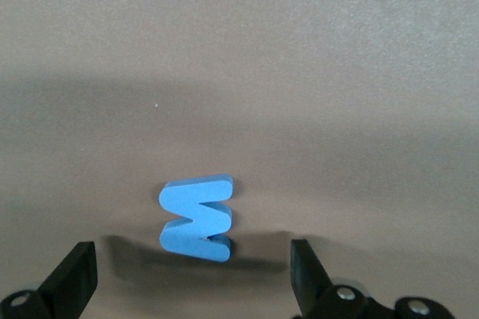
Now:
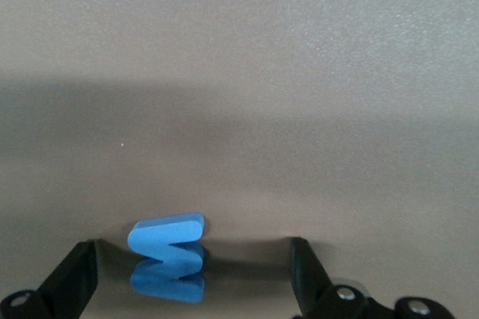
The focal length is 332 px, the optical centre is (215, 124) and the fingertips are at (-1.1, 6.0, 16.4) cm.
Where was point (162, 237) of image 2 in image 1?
[193, 195]
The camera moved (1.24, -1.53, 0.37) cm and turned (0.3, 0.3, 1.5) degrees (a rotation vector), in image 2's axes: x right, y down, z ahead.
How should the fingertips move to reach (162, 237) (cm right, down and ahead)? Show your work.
Match in image 1: (193, 195)
Lens distortion: small
With the camera's turn undone = (193, 195) rotated by (-0.3, -0.3, -1.5) degrees = (193, 197)
Disparity in y = 197 - 237 = -40 px
Pixels from centre = 197 - 124 = 73 px
Depth = (focal length * move down - pixels from centre * move ahead) / disparity = (332 * (-1.53) - 73 * 0.37) / (-40) = (-507.96 - 27.01) / (-40) = -534.97 / (-40) = 13.4 cm
Right of the camera = (x - centre x) * depth / focal length = (162 - 215) * 13.4 / 332 = -2.1 cm
Down from the camera = (y - centre y) * depth / focal length = (237 - 124) * 13.4 / 332 = 4.6 cm
From the fingertips = (right, down, depth) - fingertips = (-2.1, 4.6, 13.4) - (-1.1, 6.0, 16.4) = (-1.0, -1.4, -3.0) cm
Between the fingers? maybe
